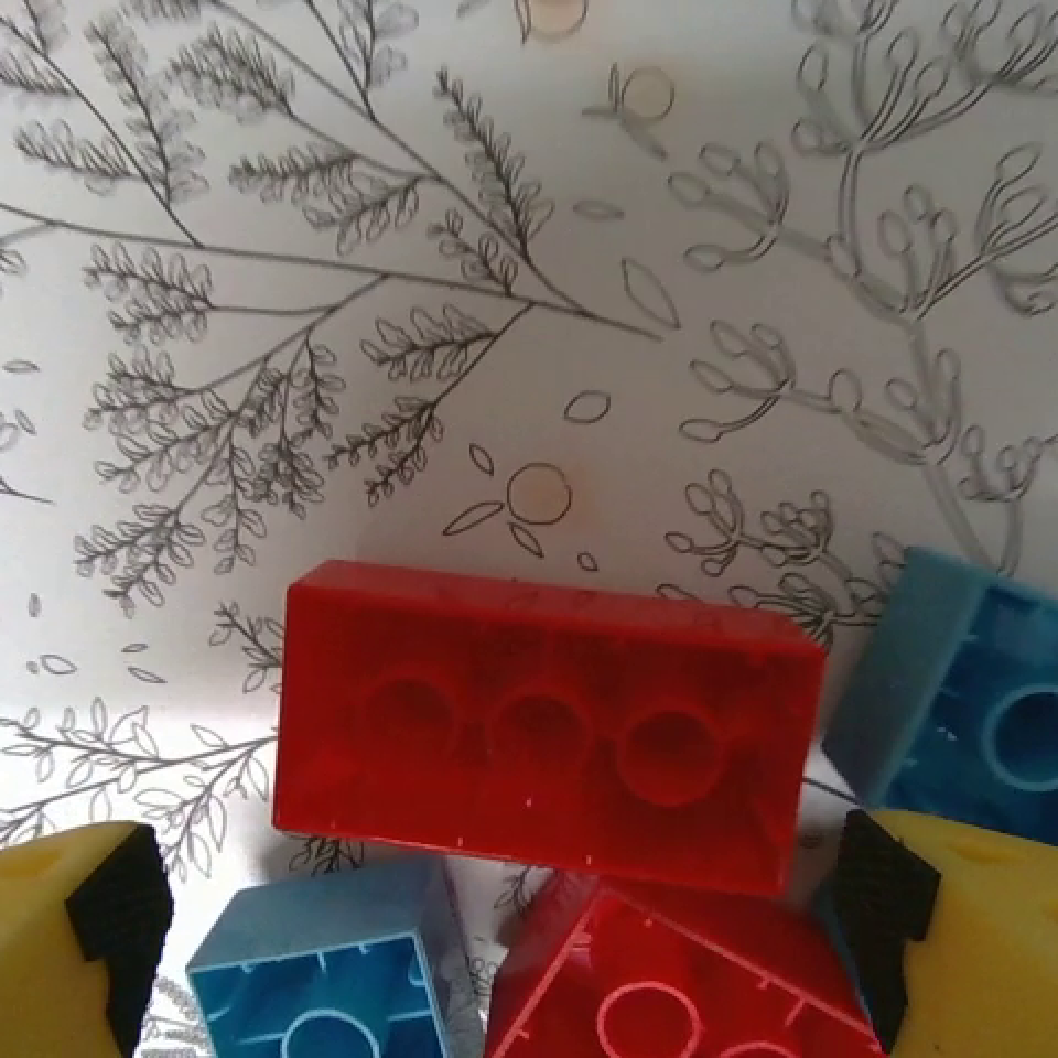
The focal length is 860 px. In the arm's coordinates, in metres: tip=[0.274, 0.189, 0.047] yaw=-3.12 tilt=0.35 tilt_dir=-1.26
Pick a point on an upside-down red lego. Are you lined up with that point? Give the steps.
Upside-down red lego: at (541, 715)
Where the gripper would land: (511, 806)
Error right in the image ≈ 0.003 m
Error up in the image ≈ 0.011 m
Image right, in the arm's axes = (cos(yaw), sin(yaw)) = (cos(-3.12), sin(-3.12)) = (-1.000, -0.022)
Image up, in the arm's axes = (-sin(yaw), cos(yaw)) = (0.022, -1.000)
Move = error right × image right + error up × image up = 0.003 × (-1.000, -0.022) + 0.011 × (0.022, -1.000) = (-0.003, -0.011) m
New position = tip + move = (0.274, 0.189) + (-0.003, -0.011) = (0.271, 0.178) m
Length of the move = √((-0.003)² + (-0.011)²) = 0.011 m
Lined up (within 0.02 m)? 0.011 < 0.02, so yes
